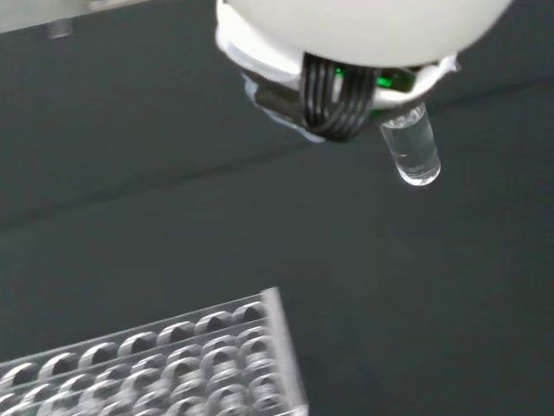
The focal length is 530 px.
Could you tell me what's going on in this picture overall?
A white robotic device with dark cables and small green lights reaches in from the top, with a clear glass or plastic tube beside it. Below, at the lower left, is a transparent rack with rows of round holes. Everything is set against a dark grey surface.
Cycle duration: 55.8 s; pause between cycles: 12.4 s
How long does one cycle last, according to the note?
55.8 s
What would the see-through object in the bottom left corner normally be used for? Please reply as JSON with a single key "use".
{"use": "holding test tubes upright"}
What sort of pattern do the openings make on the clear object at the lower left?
Rows of round holes
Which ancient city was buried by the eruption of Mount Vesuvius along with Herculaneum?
Pompeii was buried by the eruption in 79 AD.
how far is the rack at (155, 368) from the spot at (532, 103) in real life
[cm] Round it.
Roughly 46 cm.
